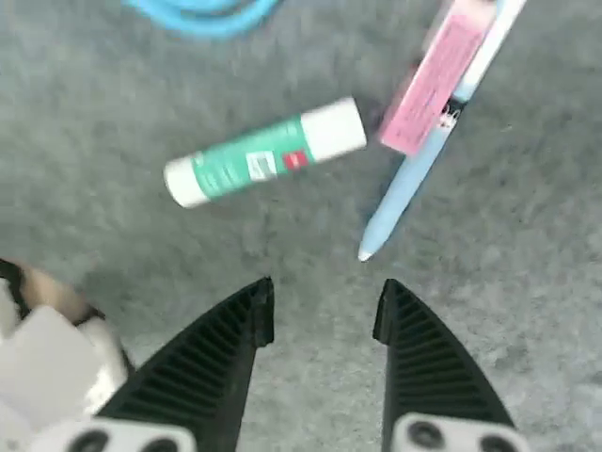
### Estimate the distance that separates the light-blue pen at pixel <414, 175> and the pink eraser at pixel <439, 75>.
Approximately 1.6 inches.

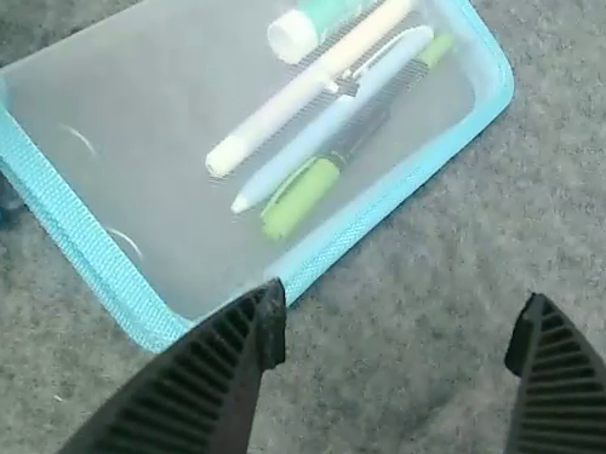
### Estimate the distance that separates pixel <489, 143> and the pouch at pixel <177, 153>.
Approximately 6.1 inches.

